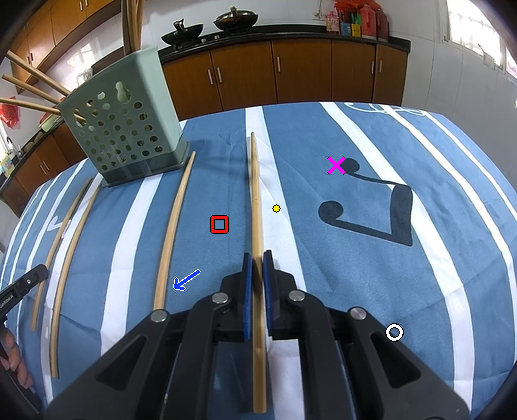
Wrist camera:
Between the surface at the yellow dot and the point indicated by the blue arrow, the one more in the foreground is the point indicated by the blue arrow.
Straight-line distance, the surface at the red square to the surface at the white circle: 14.9 centimetres.
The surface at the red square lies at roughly 15.4 centimetres from the camera.
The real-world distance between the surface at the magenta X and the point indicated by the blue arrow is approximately 17.9 centimetres.
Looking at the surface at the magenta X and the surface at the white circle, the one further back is the surface at the magenta X.
